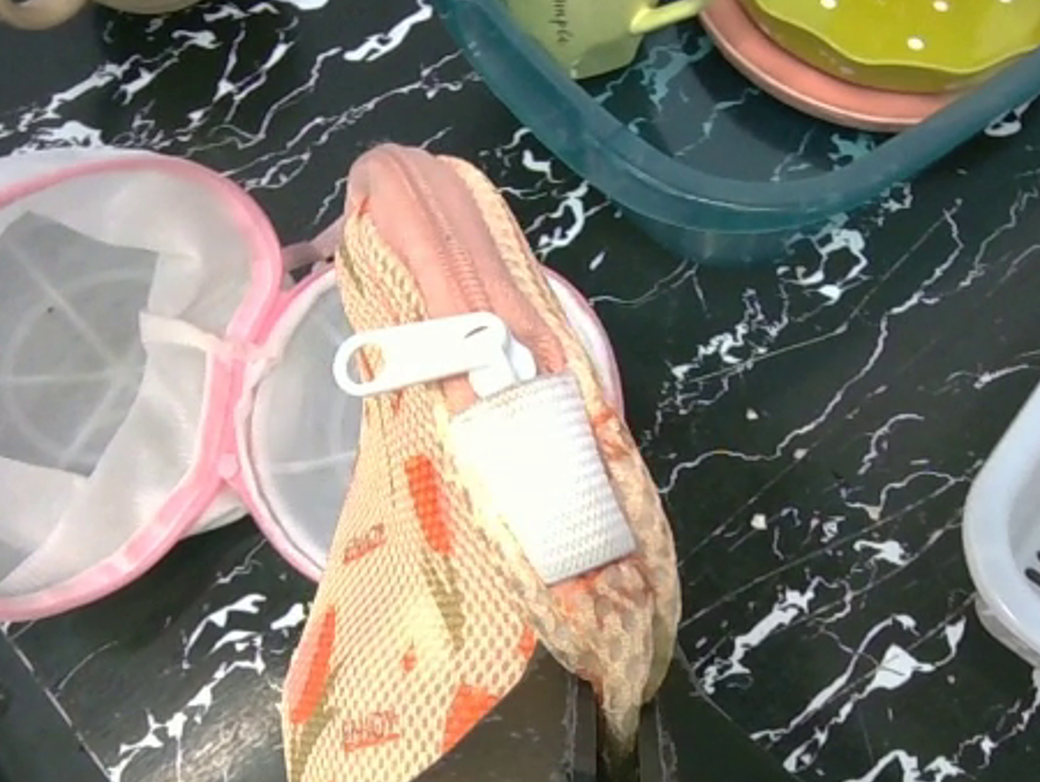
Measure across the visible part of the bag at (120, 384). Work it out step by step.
Physical size ≈ 15.4 cm
Edge pixels: (120, 151), (120, 584)
Apparent size = 584 - 151 = 433 px
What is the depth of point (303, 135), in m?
0.433
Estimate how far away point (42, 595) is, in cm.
32.1
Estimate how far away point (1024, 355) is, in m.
0.408
